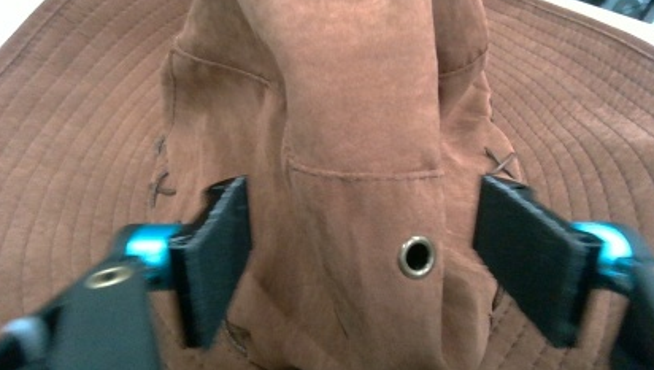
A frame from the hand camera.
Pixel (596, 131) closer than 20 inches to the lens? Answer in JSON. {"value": true}
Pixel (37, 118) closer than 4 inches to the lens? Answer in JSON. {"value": false}
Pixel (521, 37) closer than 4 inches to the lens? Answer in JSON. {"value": false}
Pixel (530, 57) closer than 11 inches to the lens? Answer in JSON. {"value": true}
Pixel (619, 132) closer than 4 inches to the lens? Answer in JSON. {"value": false}
